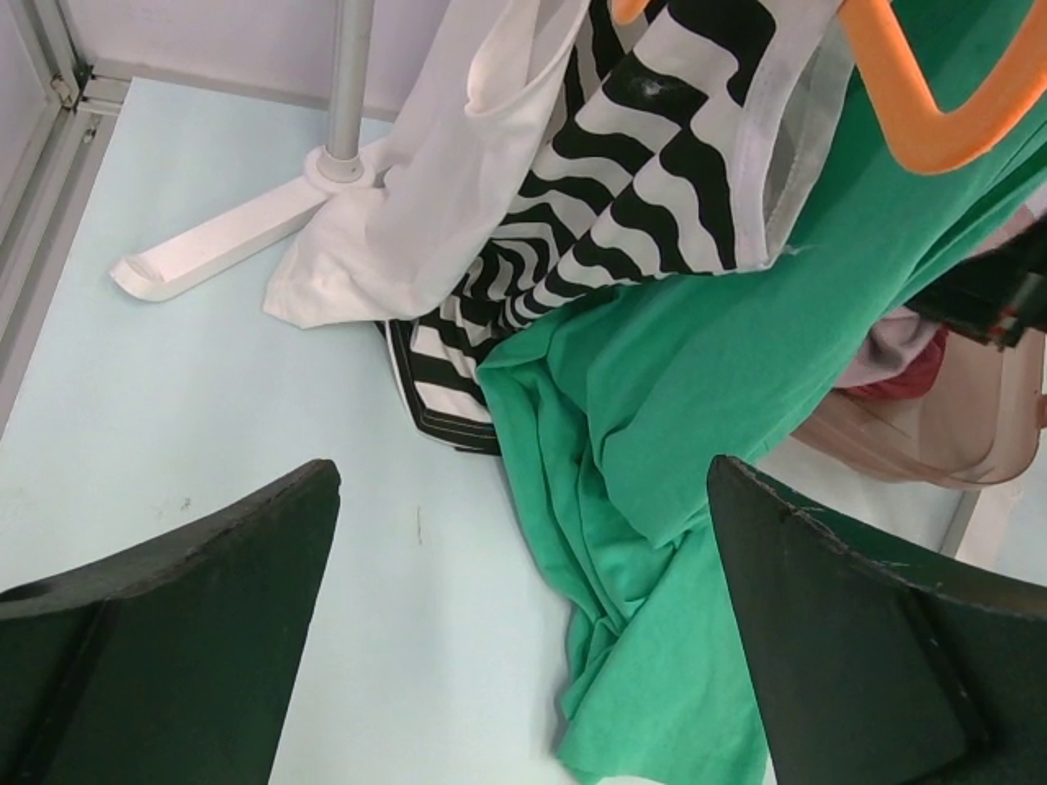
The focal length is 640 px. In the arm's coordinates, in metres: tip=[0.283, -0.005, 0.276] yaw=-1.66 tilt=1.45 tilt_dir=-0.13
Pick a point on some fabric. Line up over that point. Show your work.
Fabric: pixel (681, 164)
Spot straight below the gripper: (410, 666)
Offset right in the picture: about 0.064 m
Offset up in the picture: about 0.138 m
Picture right, in the arm's axes = (cos(yaw), sin(yaw)) = (cos(-1.66), sin(-1.66)) = (-0.089, -0.996)
Picture up, in the arm's axes = (-sin(yaw), cos(yaw)) = (0.996, -0.089)
Move = offset right * picture right + offset up * picture up = 0.064 * (-0.089, -0.996) + 0.138 * (0.996, -0.089) = (0.132, -0.076) m
Goal = tip + move = (0.283, -0.005) + (0.132, -0.076) = (0.415, -0.081) m
Distance to move = sqrt(0.132^2 + (-0.076)^2) = 0.152 m
Lined up already (within 0.02 m)? 0.152 >= 0.02, so no
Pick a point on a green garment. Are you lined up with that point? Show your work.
Green garment: pixel (615, 399)
Spot straight below the gripper: (410, 666)
Offset right in the picture: about 0.096 m
Offset up in the picture: about 0.131 m
Picture right, in the arm's axes = (cos(yaw), sin(yaw)) = (cos(-1.66), sin(-1.66)) = (-0.089, -0.996)
Picture up, in the arm's axes = (-sin(yaw), cos(yaw)) = (0.996, -0.089)
Move = offset right * picture right + offset up * picture up = 0.096 * (-0.089, -0.996) + 0.131 * (0.996, -0.089) = (0.122, -0.107) m
Goal = tip + move = (0.283, -0.005) + (0.122, -0.107) = (0.405, -0.112) m
Distance to move = sqrt(0.122^2 + (-0.107)^2) = 0.162 m
Lined up (within 0.02 m)? 0.162 >= 0.02, so no
